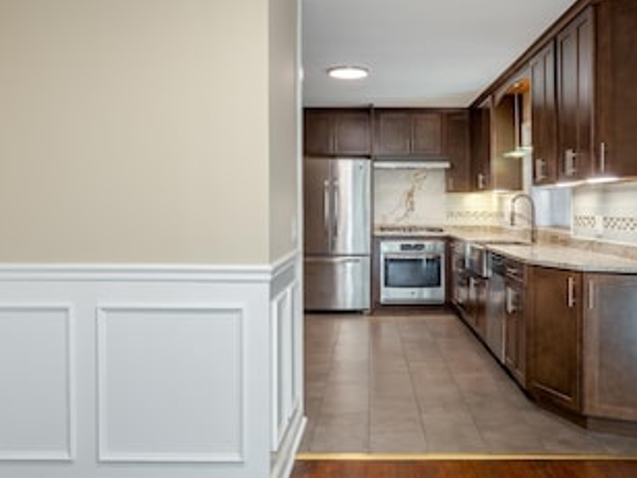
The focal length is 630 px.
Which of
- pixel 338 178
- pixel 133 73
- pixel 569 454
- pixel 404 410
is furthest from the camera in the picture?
pixel 338 178

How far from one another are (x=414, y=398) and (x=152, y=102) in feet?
7.87

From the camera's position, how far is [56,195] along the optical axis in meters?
2.47

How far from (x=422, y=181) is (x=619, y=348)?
14.9ft

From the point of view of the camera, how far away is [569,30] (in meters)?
3.63

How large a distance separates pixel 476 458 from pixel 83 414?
1.75 meters

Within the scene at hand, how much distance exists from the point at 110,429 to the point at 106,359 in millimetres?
274

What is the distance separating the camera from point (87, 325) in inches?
97.3

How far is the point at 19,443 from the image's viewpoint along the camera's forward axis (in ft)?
8.16

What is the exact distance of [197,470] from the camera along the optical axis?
2473 millimetres

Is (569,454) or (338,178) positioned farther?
(338,178)

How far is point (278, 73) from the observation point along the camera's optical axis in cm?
268

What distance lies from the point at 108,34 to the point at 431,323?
4613 mm

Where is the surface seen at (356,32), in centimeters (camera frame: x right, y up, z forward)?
(25, 135, 412)

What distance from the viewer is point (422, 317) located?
667cm

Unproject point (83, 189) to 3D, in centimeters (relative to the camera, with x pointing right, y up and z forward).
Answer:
(-91, 19, 247)

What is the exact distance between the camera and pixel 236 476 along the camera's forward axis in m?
2.47

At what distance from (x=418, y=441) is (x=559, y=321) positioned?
1011mm

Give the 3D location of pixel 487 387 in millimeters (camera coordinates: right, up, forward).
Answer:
(1089, -959, 4075)

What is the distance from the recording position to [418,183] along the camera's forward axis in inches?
295

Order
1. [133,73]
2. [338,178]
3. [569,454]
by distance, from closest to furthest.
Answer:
1. [133,73]
2. [569,454]
3. [338,178]

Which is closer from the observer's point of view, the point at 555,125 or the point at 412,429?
the point at 412,429

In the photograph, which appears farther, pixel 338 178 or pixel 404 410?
pixel 338 178
